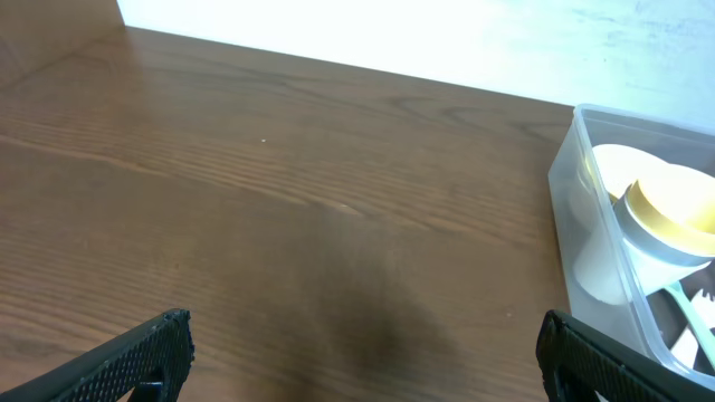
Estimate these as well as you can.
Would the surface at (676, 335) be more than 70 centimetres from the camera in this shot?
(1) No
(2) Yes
(1) No
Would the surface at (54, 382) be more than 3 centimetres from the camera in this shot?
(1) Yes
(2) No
(1) Yes
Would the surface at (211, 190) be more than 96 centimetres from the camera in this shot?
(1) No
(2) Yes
(1) No
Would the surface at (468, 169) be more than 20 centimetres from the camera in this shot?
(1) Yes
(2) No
(1) Yes
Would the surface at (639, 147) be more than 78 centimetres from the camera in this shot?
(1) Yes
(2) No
(2) No
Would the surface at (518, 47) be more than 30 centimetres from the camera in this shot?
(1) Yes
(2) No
(1) Yes
